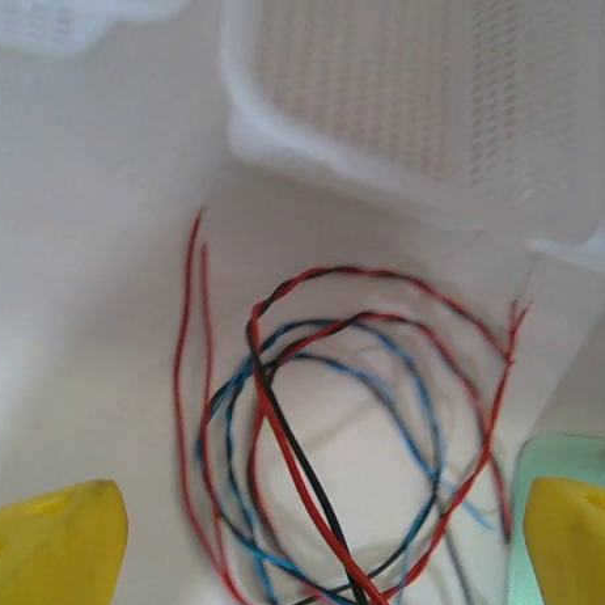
how far is the white basket at (541,118) away from the gripper tips
(in cm)
36.8 centimeters

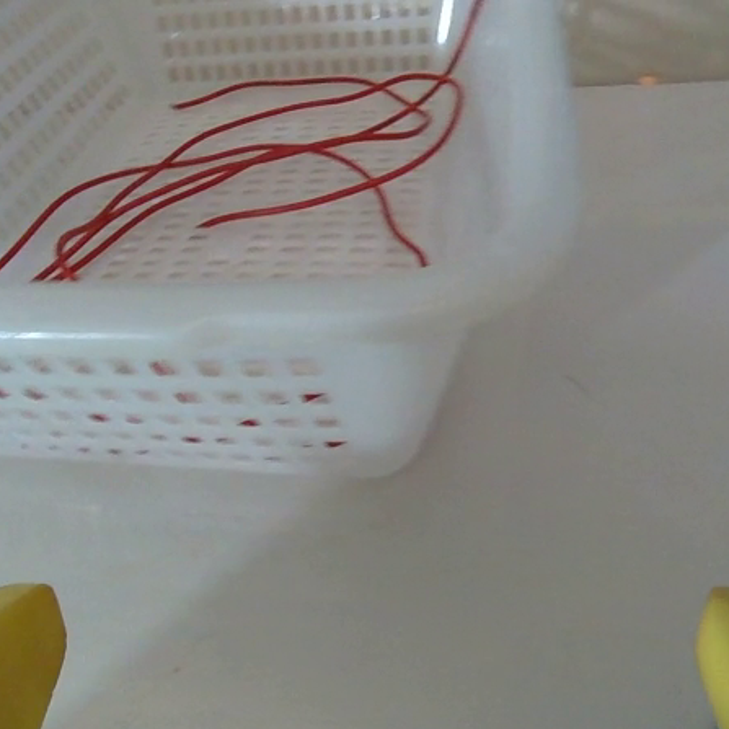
how far is the white basket at (299,346) away from the gripper tips
(in cm)
4.5 centimeters

